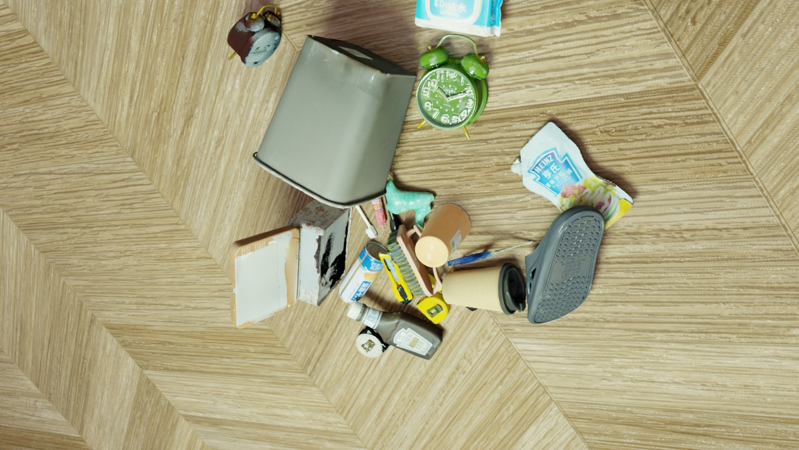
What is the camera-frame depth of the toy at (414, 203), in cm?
105.1
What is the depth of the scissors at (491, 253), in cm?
100.3
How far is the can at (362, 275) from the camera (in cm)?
114.8
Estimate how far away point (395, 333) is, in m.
1.13
